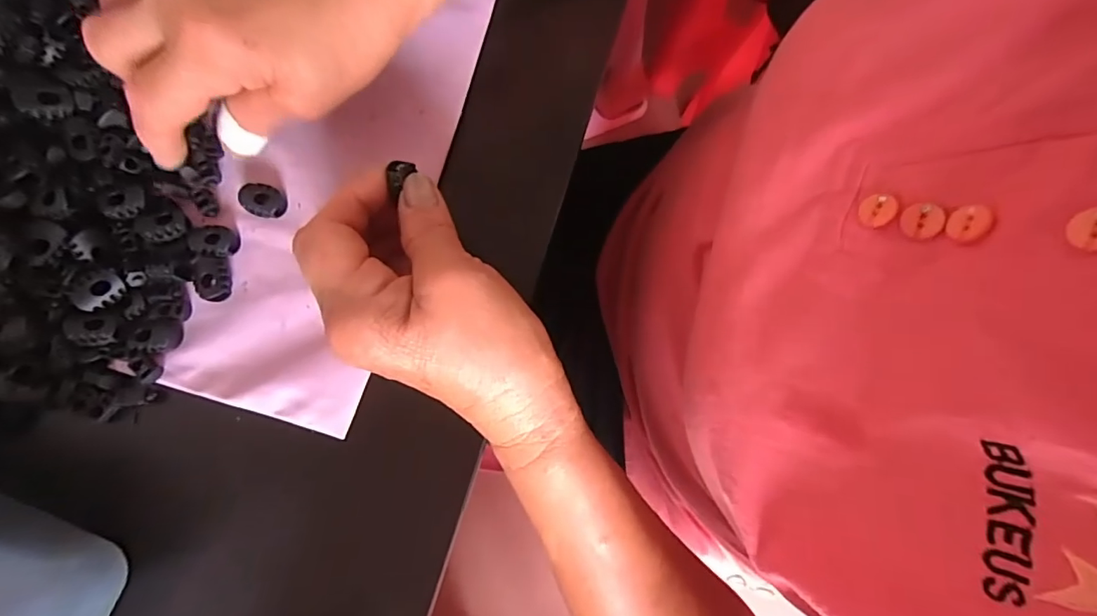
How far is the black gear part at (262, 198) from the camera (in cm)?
26.6
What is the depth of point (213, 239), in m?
0.26
